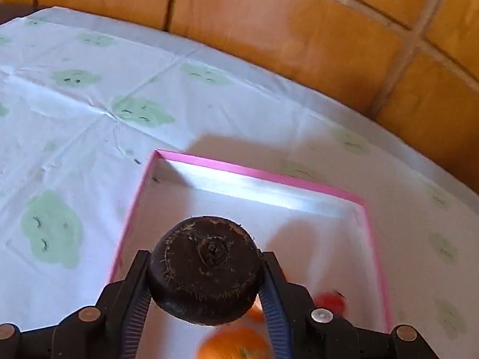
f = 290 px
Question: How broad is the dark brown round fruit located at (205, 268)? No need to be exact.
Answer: 4 centimetres

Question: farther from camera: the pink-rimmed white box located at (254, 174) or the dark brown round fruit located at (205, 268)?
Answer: the pink-rimmed white box

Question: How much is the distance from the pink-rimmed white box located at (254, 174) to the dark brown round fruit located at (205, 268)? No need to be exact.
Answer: 14 centimetres

